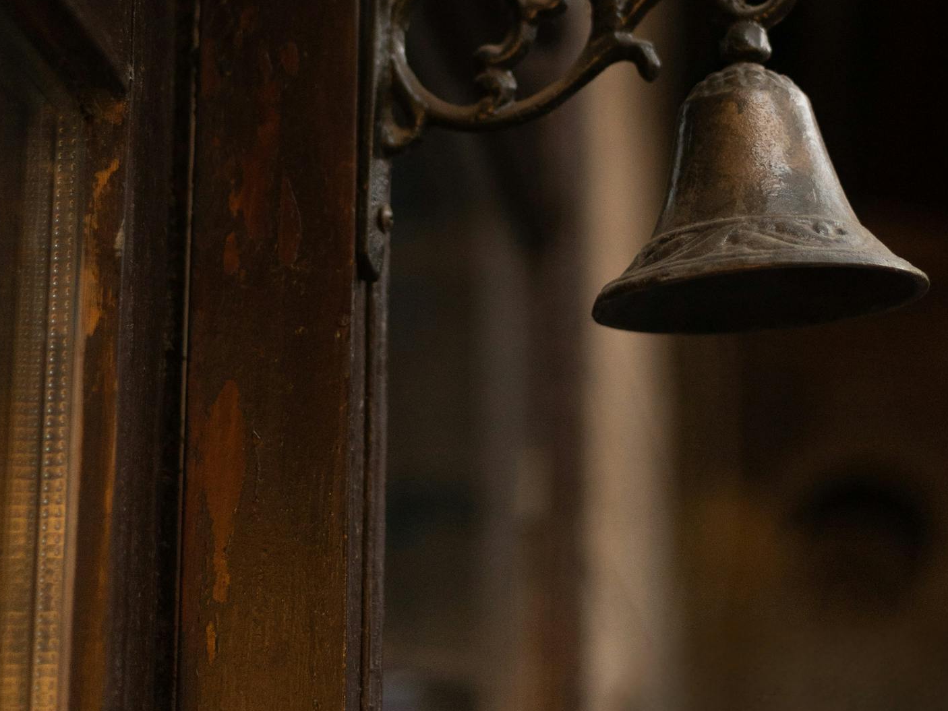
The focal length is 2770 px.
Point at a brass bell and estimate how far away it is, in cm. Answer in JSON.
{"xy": [754, 223], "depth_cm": 87.7}
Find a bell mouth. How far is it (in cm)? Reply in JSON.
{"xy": [756, 295], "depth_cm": 92.4}
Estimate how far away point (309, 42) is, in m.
0.910
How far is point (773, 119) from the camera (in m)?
0.908
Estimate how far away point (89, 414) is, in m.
0.826
